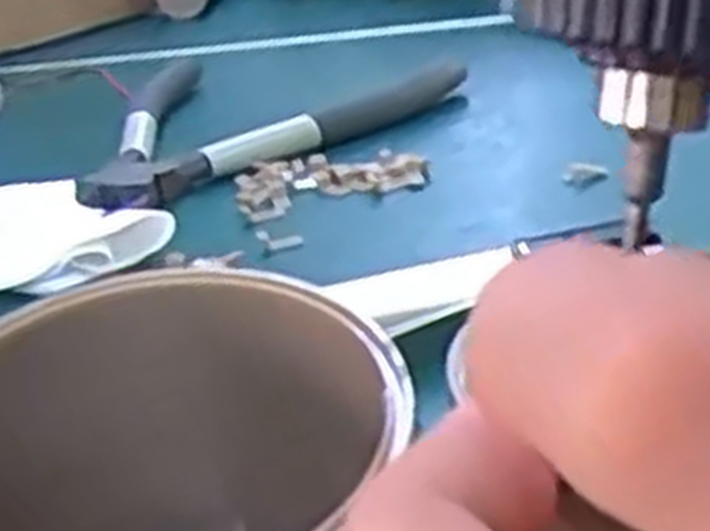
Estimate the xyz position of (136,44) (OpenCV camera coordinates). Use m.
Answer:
(-0.094, -0.095, 0.561)

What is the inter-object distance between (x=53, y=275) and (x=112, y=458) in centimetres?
15.2

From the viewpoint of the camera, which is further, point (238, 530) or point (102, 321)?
point (238, 530)

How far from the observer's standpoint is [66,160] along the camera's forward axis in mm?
491

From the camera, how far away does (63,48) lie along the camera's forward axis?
58.2 cm

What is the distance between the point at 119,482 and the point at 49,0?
1.504 ft

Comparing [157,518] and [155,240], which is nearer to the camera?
[157,518]

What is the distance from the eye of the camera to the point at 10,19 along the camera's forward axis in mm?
587

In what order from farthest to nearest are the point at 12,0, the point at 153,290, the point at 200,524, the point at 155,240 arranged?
the point at 12,0 → the point at 155,240 → the point at 200,524 → the point at 153,290

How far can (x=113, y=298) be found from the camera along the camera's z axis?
163 millimetres

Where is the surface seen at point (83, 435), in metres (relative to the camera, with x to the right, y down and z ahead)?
(-0.036, 0.023, 0.172)

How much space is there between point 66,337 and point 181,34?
41.6 centimetres

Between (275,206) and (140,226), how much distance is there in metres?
0.051

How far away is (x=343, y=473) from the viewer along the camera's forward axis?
7.32 inches

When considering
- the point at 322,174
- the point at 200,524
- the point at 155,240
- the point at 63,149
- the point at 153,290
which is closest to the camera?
the point at 153,290

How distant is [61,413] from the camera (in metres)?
0.170

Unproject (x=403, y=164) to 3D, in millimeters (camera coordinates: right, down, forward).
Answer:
(14, -28, 371)

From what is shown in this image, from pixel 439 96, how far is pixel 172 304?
285 mm

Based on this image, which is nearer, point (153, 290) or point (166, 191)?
point (153, 290)

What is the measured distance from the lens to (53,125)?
48.8 centimetres

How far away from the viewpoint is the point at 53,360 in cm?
16.5

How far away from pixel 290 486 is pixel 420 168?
0.195 meters

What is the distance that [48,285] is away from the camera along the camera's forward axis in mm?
320
